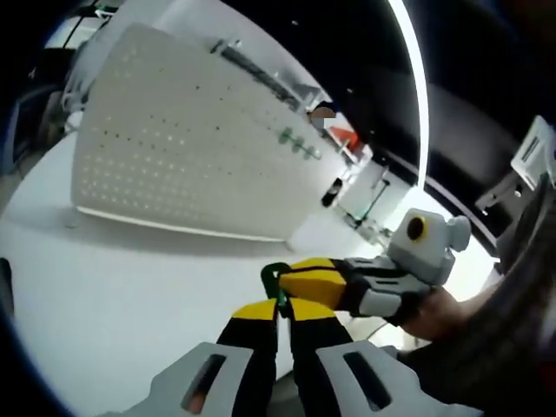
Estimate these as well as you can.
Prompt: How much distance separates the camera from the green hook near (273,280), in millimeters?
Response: about 133 mm

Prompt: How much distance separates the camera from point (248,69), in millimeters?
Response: about 1992 mm

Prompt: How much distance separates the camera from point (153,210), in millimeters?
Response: about 333 mm

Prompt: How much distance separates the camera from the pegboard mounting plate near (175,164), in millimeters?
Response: about 308 mm

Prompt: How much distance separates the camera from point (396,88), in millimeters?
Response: about 1887 mm

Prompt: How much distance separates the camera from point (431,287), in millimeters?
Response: about 114 mm

